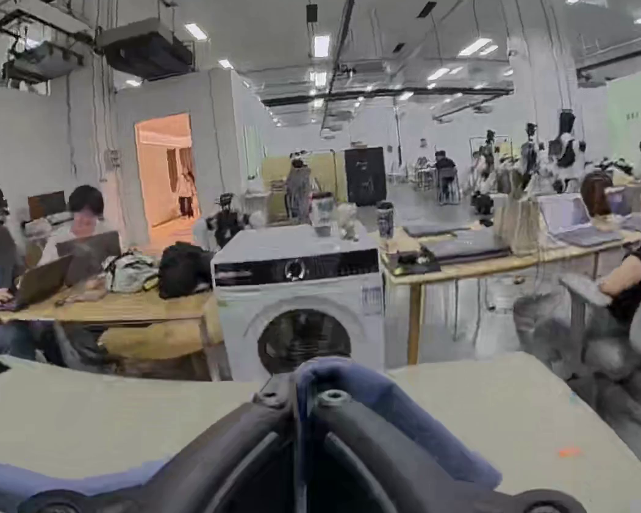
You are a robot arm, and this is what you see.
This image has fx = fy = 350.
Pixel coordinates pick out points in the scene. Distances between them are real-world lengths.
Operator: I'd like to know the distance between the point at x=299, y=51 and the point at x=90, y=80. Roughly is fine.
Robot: 484 centimetres
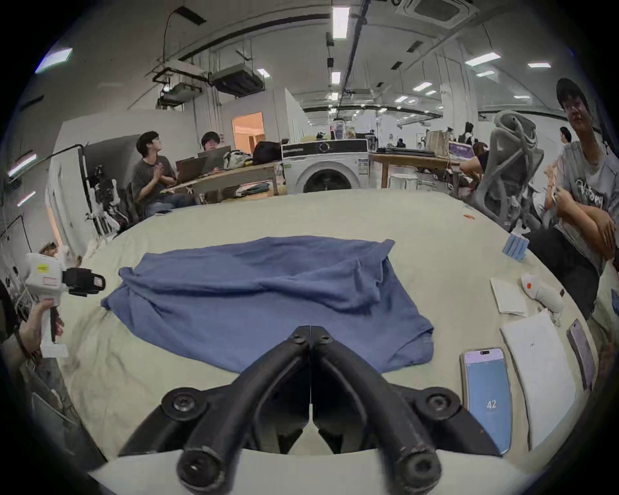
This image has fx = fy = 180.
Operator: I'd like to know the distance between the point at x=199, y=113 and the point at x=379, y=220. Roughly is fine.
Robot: 666 centimetres
